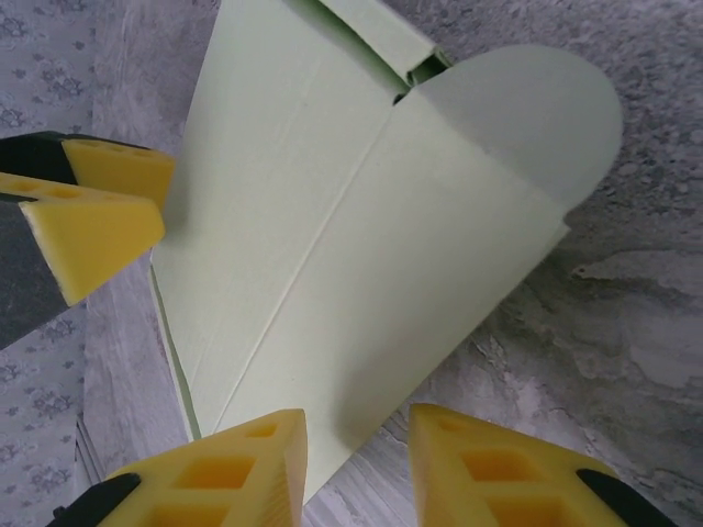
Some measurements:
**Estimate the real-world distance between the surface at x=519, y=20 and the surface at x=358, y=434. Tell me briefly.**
~10.9 centimetres

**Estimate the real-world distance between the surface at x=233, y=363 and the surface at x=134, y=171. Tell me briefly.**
~12.0 centimetres

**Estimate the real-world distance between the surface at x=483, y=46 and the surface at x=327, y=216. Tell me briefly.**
~6.6 centimetres

